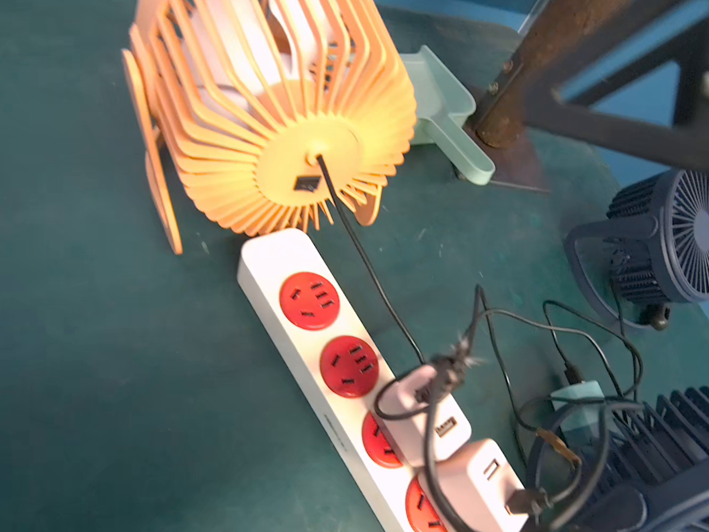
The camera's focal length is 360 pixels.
**Question:** Rebuilding this photo as paper cutout layers, should the orange desk fan at [264, 85] be placed in front of the blue fan at [664, 230]? Answer in JSON.
**Answer:** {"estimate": "yes"}

**Question:** If the orange desk fan at [264, 85] were nudged slightly to the left from the camera's view, would the orange desk fan at [264, 85] and the blue fan at [664, 230] end up further apart or closer together? Answer in JSON.
**Answer:** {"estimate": "further apart"}

**Question:** Which of the blue fan at [664, 230] or the orange desk fan at [264, 85] would a wiper moving downward from the image's top border reach sooner? Answer in JSON.
**Answer:** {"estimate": "the orange desk fan"}

**Question:** Starting a slow upward pan at the bottom of the picture, which would a viewer see before the other: the orange desk fan at [264, 85] or the blue fan at [664, 230]? Answer in JSON.
**Answer:** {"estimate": "the blue fan"}

**Question:** From the camera's view, to catch the orange desk fan at [264, 85] before it topples sideways into the blue fan at [664, 230], put the support on its right or left side? Answer in JSON.
**Answer:** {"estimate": "right"}

